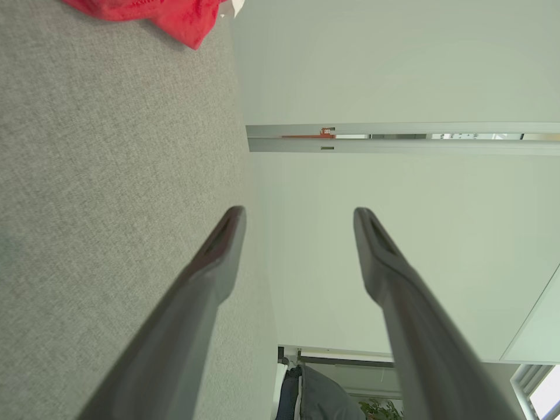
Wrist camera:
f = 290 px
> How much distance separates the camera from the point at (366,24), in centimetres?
57.5 cm.
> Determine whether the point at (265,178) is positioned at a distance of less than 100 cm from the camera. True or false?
True.
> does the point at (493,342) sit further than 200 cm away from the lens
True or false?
False.
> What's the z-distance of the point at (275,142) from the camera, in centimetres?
76.8 cm.
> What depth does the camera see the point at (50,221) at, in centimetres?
13.6 cm.
